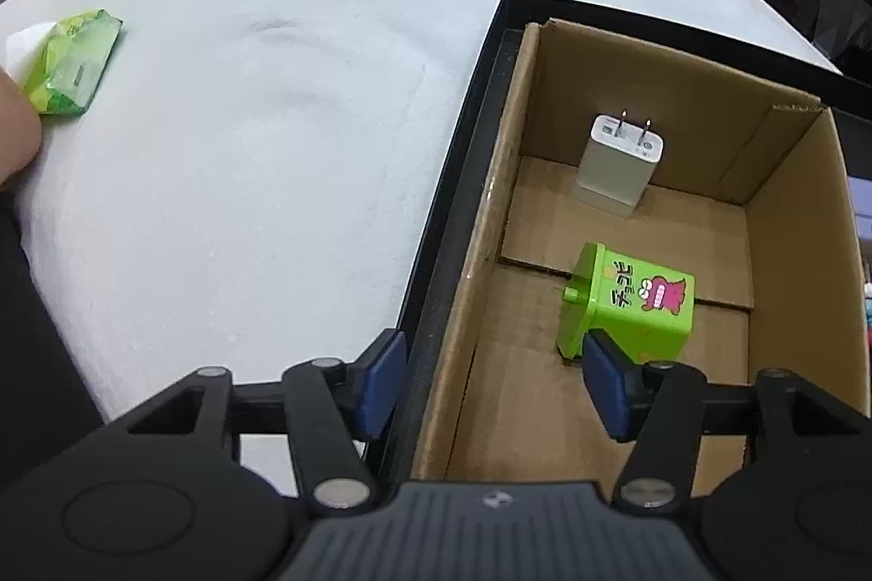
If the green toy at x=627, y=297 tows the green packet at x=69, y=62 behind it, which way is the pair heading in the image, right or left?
Right.
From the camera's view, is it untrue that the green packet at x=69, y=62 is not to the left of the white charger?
Yes.
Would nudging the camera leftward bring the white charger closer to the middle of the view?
No.
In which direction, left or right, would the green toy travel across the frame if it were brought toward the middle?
Left.
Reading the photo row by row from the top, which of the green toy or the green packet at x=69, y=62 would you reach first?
The green packet.
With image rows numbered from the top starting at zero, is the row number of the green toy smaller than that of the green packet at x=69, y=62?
No.
